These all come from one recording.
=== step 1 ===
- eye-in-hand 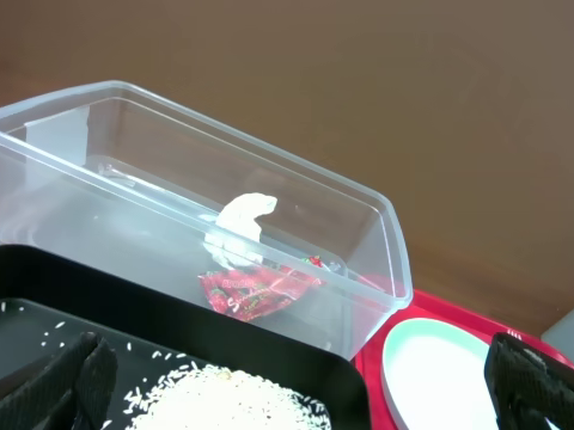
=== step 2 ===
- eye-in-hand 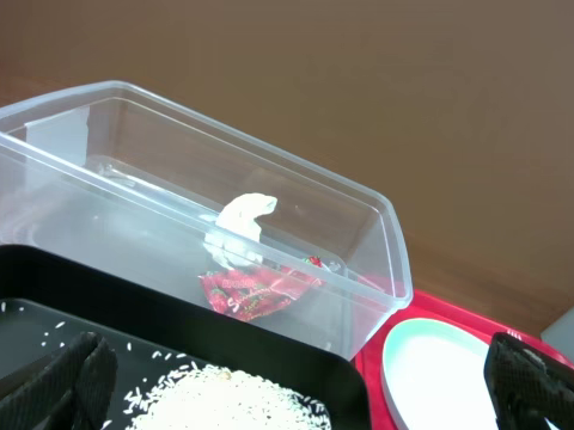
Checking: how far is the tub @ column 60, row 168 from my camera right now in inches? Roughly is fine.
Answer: The depth is 10 inches.
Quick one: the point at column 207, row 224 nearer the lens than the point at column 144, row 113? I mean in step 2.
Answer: Yes
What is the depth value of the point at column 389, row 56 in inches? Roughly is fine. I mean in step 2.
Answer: It's 21 inches away.
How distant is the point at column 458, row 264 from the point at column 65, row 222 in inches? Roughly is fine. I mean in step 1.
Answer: Estimated: 22 inches.
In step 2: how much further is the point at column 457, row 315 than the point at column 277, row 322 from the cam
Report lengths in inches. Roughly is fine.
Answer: Approximately 7 inches.
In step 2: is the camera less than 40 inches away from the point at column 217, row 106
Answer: Yes
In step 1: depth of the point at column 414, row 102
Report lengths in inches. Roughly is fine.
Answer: Close to 22 inches.
